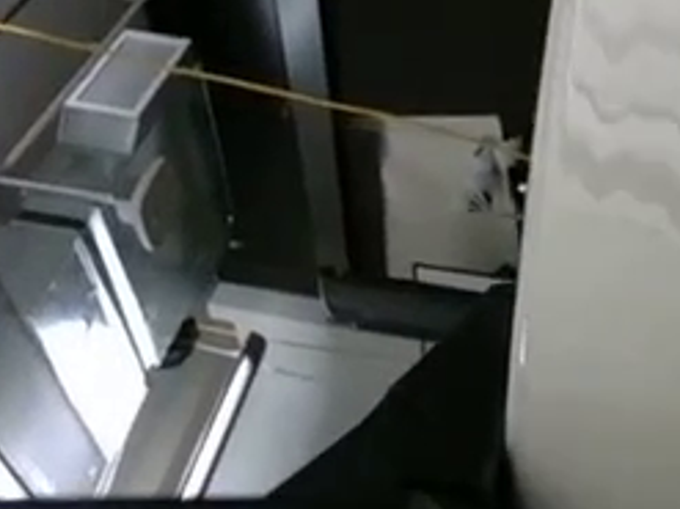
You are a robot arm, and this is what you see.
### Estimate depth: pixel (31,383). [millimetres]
~3322 millimetres.

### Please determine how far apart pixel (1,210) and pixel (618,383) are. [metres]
~3.412 metres.

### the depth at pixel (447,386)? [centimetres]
~7.9 centimetres.

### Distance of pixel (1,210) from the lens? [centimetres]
~327.2 centimetres.

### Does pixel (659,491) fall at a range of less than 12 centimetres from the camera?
Yes.

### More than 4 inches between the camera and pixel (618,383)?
No.

